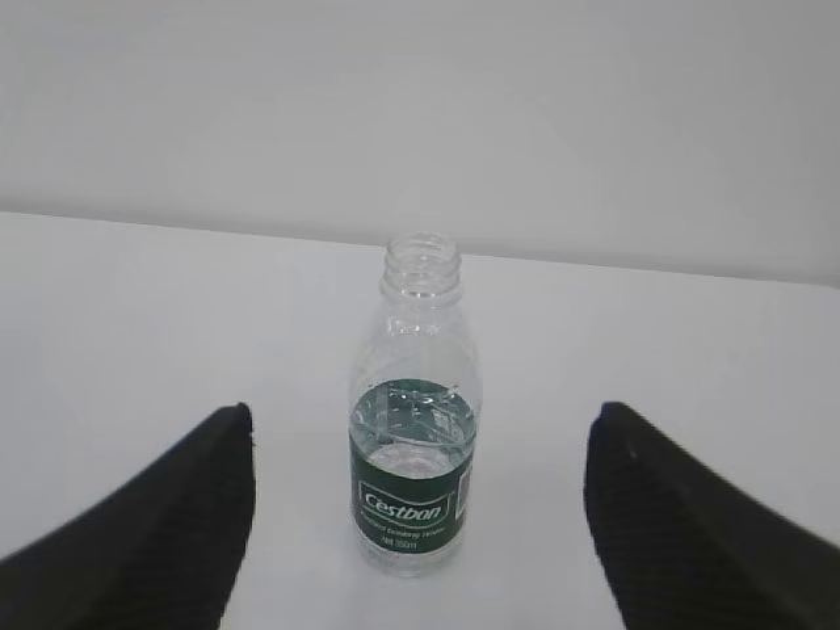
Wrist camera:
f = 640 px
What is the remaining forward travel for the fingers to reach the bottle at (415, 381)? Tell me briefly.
Approx. 12.0 cm.
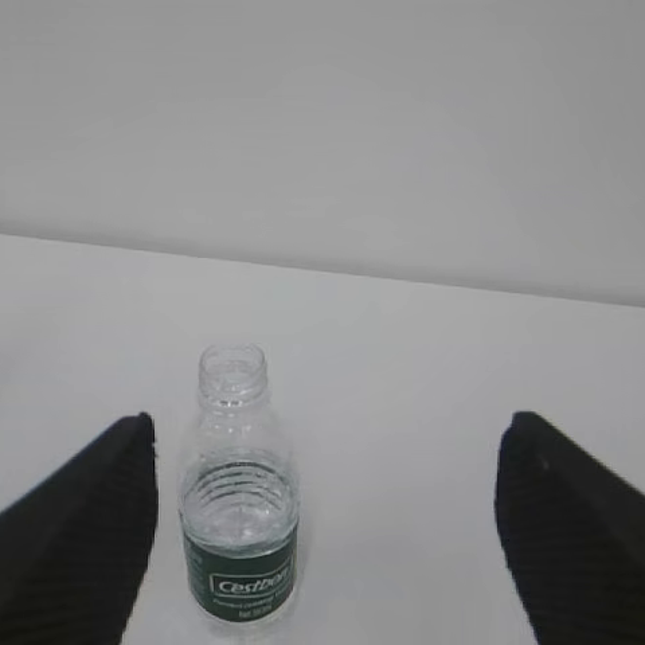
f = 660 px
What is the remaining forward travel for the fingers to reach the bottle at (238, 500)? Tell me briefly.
Approx. 13.6 cm.
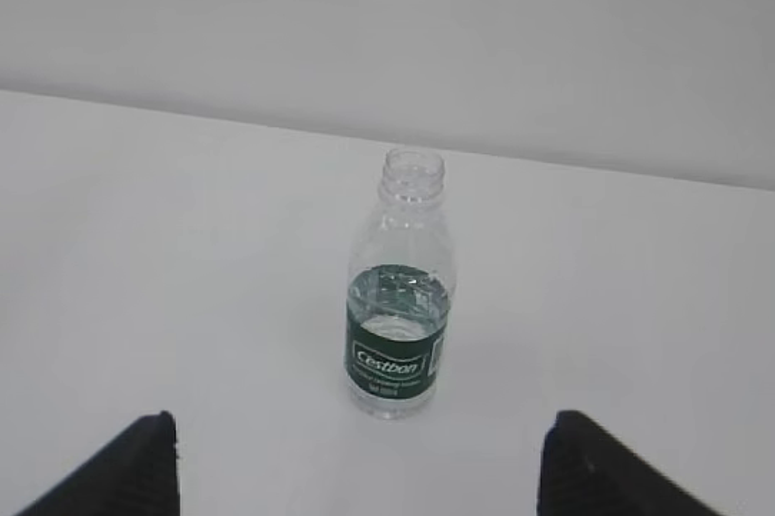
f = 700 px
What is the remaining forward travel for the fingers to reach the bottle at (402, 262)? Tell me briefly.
Approx. 22.7 cm.
